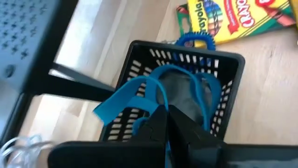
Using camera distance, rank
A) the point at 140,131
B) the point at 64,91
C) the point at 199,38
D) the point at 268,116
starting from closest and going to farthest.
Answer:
the point at 140,131, the point at 64,91, the point at 268,116, the point at 199,38

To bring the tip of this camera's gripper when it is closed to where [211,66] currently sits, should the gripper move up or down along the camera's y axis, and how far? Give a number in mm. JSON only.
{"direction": "up", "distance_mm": 38}

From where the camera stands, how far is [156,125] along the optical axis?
7.3 centimetres

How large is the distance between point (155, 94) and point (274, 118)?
0.120m

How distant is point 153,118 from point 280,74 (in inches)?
5.93

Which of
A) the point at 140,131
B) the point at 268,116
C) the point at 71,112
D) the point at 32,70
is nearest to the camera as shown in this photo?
the point at 140,131

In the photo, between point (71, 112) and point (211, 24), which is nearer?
point (211, 24)

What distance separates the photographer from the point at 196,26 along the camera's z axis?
0.190 m

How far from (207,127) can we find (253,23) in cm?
12.3

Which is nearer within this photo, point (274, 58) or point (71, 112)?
point (274, 58)

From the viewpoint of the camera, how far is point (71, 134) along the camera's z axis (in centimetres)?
25.4

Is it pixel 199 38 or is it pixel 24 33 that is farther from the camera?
pixel 199 38

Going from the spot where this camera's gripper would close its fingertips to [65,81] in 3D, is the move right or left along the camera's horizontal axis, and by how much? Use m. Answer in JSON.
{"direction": "left", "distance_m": 0.075}

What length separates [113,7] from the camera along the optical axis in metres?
0.268

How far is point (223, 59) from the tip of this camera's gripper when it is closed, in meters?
0.073

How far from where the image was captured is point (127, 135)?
0.623ft

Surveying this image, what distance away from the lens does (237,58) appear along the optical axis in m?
0.124

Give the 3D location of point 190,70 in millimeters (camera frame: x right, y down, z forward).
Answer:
(47, -17, 175)

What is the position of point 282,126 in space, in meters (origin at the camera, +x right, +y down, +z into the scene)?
(0.127, 0.039, 0.143)

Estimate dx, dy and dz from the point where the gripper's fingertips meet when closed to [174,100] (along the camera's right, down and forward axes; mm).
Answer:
(20, 0, 80)

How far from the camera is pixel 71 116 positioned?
0.262 m

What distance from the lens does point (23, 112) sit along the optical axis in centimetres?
30.7

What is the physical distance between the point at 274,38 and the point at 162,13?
14.3 centimetres

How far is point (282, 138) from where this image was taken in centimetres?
14.1

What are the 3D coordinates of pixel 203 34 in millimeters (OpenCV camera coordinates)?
(63, -60, 178)

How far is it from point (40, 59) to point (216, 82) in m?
0.152

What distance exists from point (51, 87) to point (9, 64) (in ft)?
0.103
